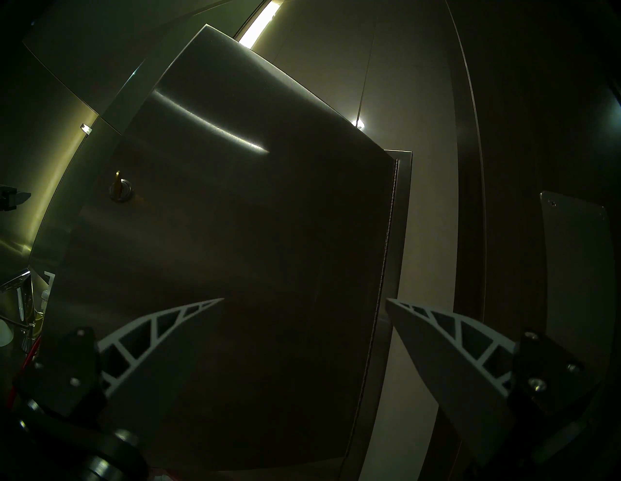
Work out how far the surface at (x=340, y=344) is from the camera's viewpoint.
It's 0.316 m away.
Work out how far the surface at (x=444, y=384) is from the camera's viewpoint.
It's 0.067 m away.
Work out how far the surface at (x=218, y=422) is from the camera's viewpoint.
It's 0.216 m away.
Work out how far the surface at (x=183, y=25) is from the camera's viewpoint.
It's 1.021 m away.
